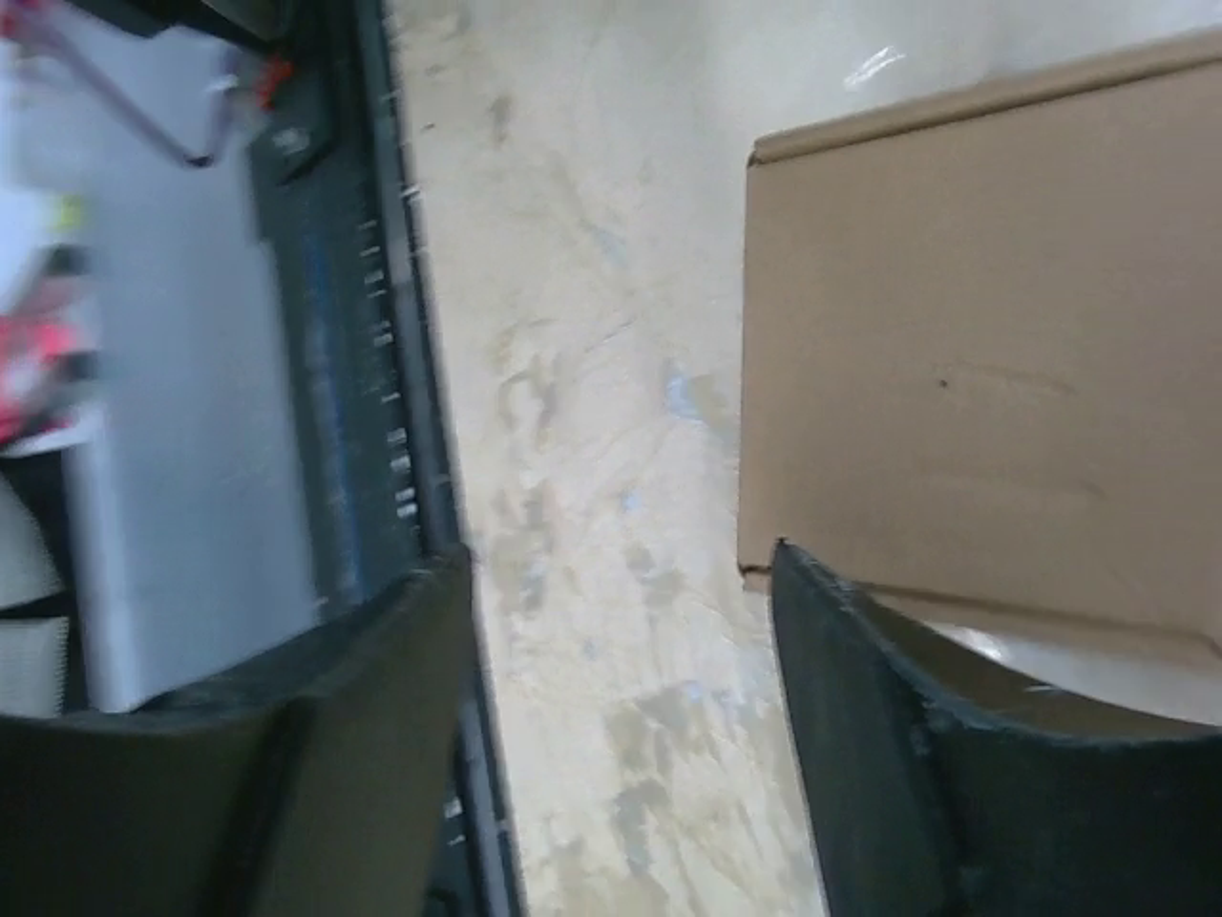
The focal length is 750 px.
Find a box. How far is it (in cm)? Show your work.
Location: (982, 314)
Opposite edges: (980, 86), (980, 627)
Size in the image = 627 − 86 = 541 px
Physical size ≈ 11.0 cm
Distance from the camera = focal length × physical size / size in the image = 750 × 11.0 / 541 = 15.2 cm
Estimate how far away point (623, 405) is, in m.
0.30
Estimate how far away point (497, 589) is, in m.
0.36
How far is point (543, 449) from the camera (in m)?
0.33
